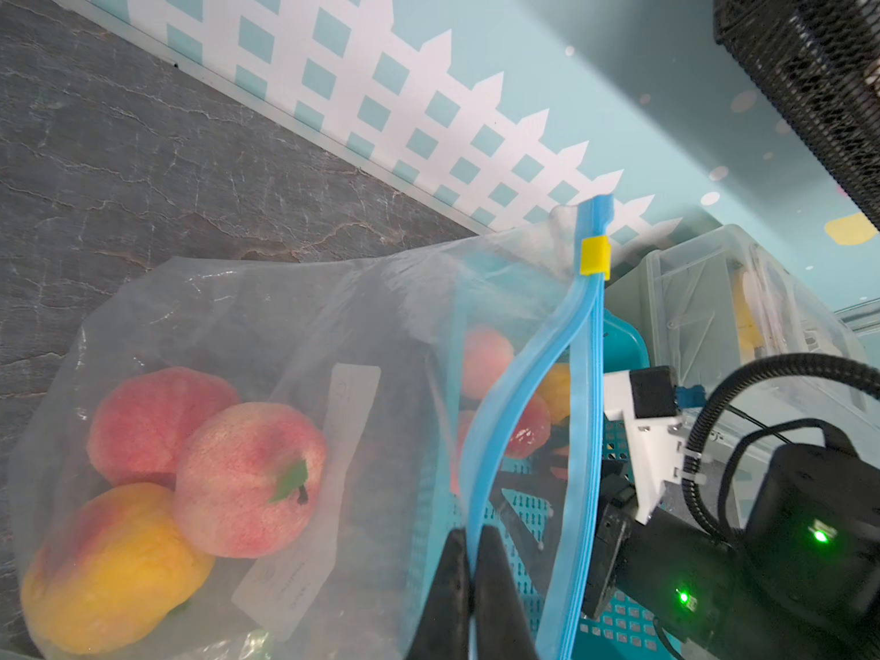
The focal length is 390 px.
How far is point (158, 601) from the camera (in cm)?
21.7
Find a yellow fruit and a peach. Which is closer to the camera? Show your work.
Yellow fruit: pixel (116, 568), depth ≈ 20.5 cm
Peach: pixel (158, 406), depth ≈ 25.3 cm
Comparison: 20.5 < 25.3
Closer: yellow fruit
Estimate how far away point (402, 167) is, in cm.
48.9
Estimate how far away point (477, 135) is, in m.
0.44
